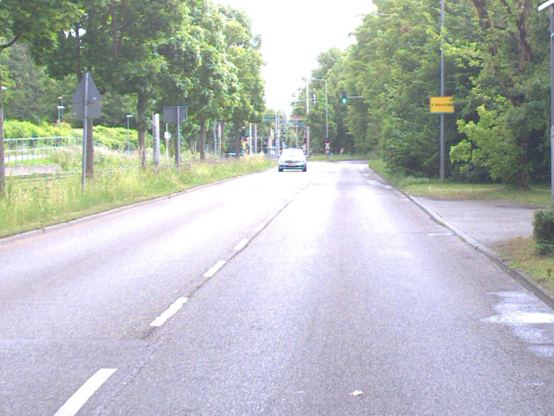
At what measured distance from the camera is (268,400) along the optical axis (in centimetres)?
1160

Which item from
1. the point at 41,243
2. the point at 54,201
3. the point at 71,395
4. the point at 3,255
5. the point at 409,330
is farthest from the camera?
the point at 54,201

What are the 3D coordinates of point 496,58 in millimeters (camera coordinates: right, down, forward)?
(6539, -4402, 55568)

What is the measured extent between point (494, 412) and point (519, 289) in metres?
8.93

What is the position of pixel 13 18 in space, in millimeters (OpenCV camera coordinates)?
(-5152, -3681, 36864)

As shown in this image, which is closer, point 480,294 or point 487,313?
point 487,313

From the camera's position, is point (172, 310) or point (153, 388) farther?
point (172, 310)

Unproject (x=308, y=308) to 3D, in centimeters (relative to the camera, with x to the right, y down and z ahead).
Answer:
(30, 95, 1793)

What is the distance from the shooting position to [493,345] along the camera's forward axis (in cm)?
1470

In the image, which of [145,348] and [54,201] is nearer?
[145,348]

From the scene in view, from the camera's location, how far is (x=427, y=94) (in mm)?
73681

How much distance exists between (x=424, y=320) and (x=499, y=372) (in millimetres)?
3737

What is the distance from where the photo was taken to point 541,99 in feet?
179

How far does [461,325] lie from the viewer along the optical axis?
53.2 ft

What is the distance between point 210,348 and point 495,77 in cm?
4688

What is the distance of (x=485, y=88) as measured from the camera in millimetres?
66811

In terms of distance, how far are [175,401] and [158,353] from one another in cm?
256

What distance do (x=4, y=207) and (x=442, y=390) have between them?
22.5 metres

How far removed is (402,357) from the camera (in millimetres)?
13914

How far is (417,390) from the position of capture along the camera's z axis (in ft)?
39.8

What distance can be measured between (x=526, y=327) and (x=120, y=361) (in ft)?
13.4

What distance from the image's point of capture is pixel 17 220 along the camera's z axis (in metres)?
32.2

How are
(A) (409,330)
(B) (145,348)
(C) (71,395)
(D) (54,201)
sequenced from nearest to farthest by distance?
(C) (71,395)
(B) (145,348)
(A) (409,330)
(D) (54,201)
